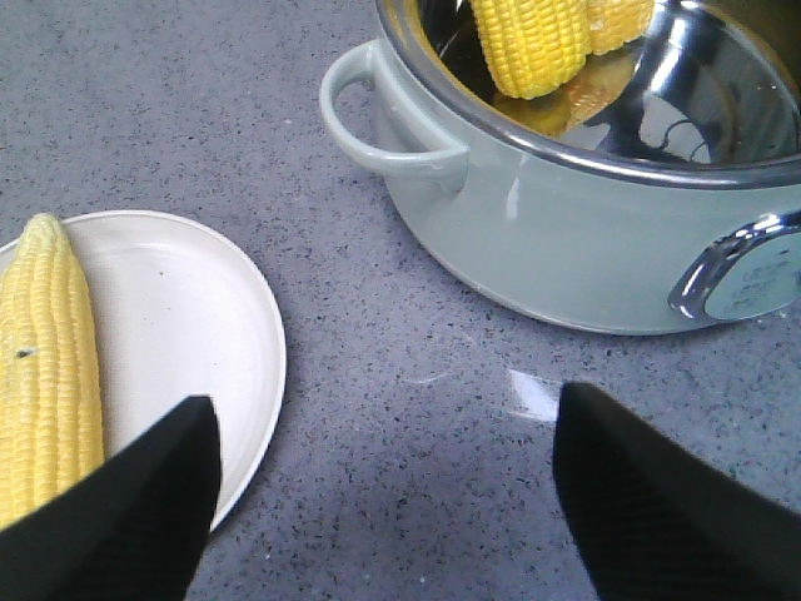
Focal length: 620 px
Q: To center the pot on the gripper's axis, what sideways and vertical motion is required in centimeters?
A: Adjust 9.3cm to the right and 1.1cm up.
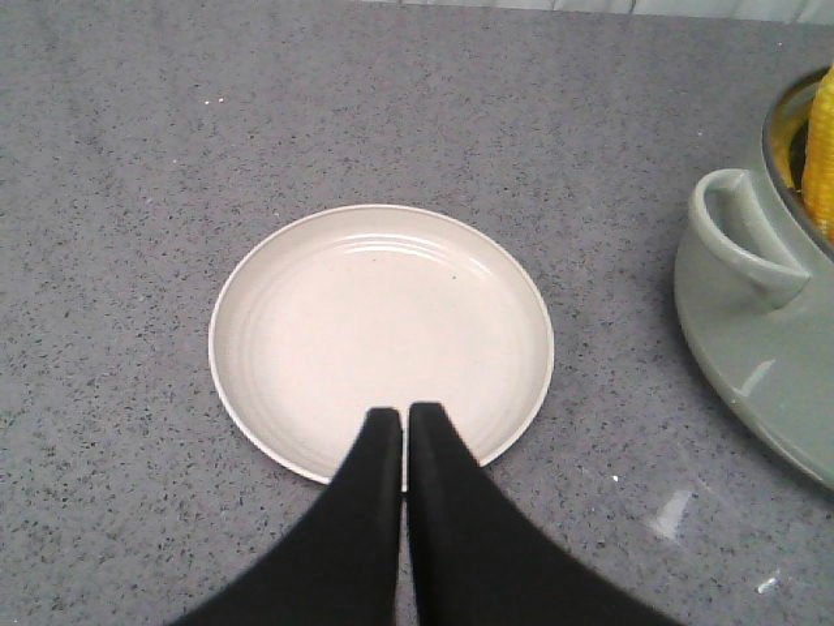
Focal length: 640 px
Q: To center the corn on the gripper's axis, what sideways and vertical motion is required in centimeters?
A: Adjust 19.3cm to the right and 0.9cm up.
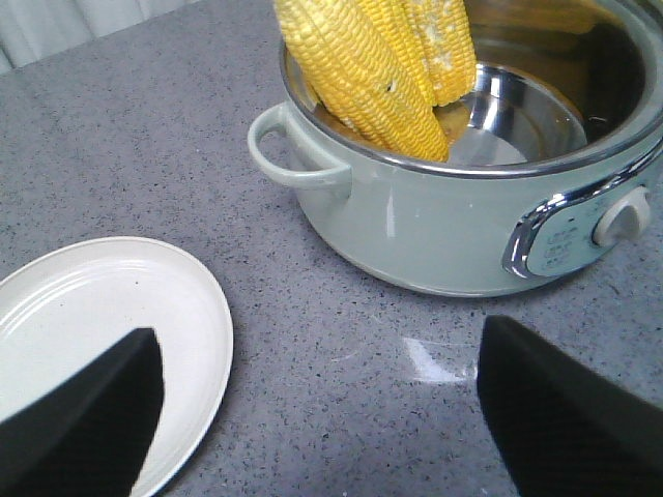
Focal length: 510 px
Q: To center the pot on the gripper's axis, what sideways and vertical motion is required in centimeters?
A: Adjust 11.5cm to the right and 0.2cm up.
